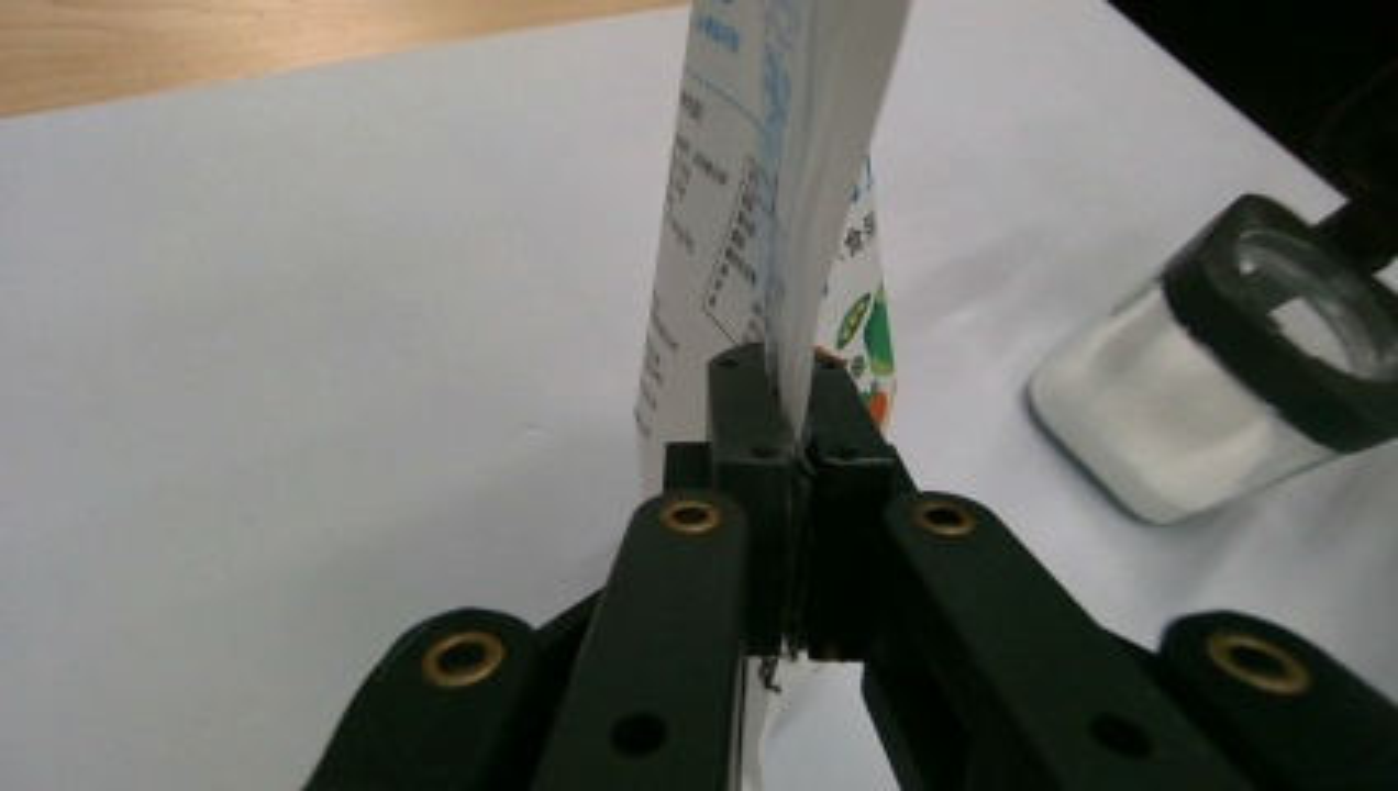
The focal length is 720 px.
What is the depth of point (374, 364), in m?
0.20
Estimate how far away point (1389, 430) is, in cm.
18.8
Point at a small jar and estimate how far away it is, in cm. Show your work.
Pixel: (1224, 383)
Edge pixels: (1155, 281), (1307, 468)
Span in pixels = sqrt((1307 - 1155)^2 + (468 - 281)^2) = 241 px
Real span: about 6.9 cm
Distance = focal length * real span / span in pixels = 720 * 6.9 / 241 = 20.6 cm
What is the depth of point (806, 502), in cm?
8.5
